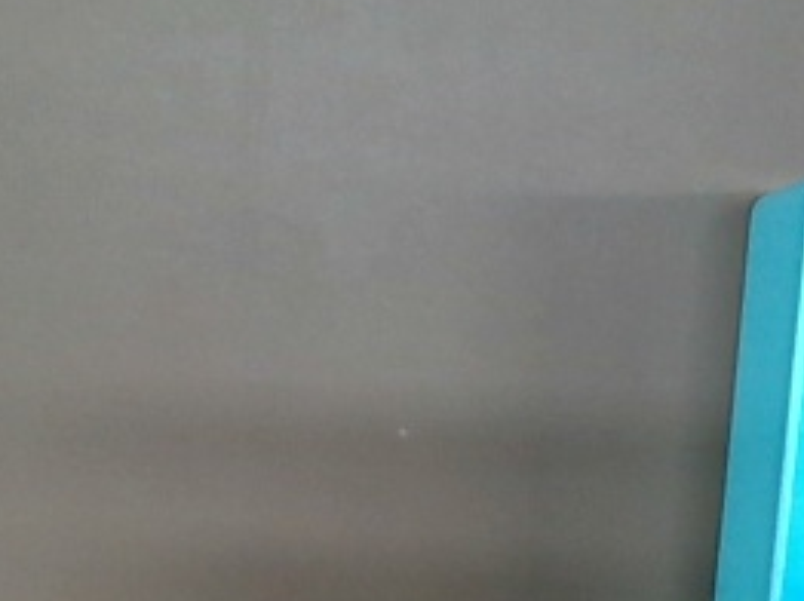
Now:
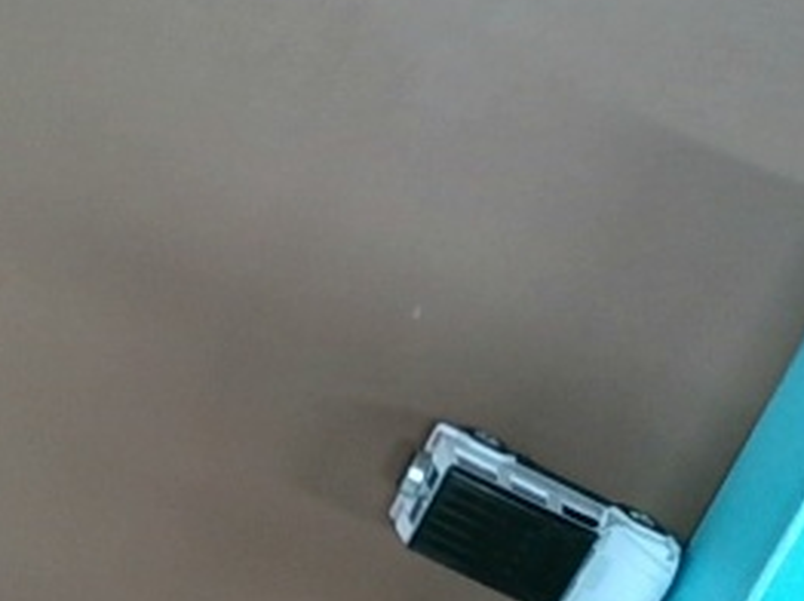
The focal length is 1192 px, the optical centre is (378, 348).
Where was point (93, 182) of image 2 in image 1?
[89, 429]
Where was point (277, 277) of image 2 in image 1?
[274, 447]
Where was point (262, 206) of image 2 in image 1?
[238, 393]
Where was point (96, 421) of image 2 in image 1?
out of view
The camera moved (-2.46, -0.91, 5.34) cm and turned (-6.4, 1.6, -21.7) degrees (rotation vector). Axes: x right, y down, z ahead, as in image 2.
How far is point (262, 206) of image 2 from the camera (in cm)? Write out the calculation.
Match in image 1: (238, 393)
Lens distortion: small
With the camera's turn undone = (238, 393) rotated by (6.4, -1.6, 21.7) degrees = (222, 201)
Shift in x = 222 - 262 = -40 px
Pixels from centre = 222 - 378 = -156 px
Depth = (focal length × move right - pixels from centre × move ahead) / shift = (1192 × (-2.46) - (-156) × 5.34) / (-40) = (-2932.32 - (-833.04)) / (-40) = -2099.28 / (-40) = 52.5 cm
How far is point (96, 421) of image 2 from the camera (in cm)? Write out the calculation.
Match in image 1: out of view, so can't triangulate
Depth by eye ≈ 54.4 cm
